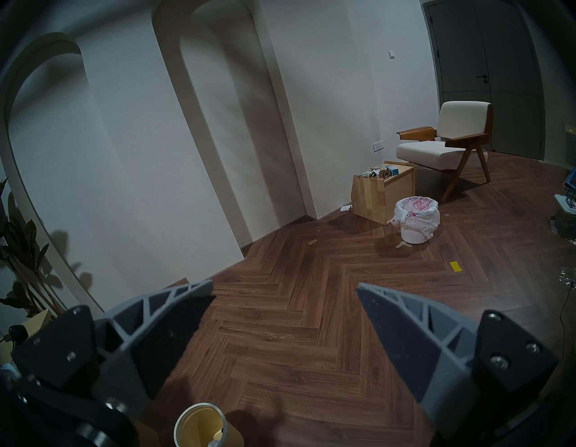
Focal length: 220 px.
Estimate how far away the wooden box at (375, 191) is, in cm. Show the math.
Actual span ≈ 51.5 cm
Edge pixels: (351, 189), (413, 195)
Span in the image = √((413 - 351)² + (195 - 189)²) = 62 px
Distance = focal length × actual span / span in the image = 220 × 51.5 / 62 = 182.7 cm
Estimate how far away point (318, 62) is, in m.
1.68
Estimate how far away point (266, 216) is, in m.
2.09
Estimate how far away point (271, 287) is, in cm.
148.0
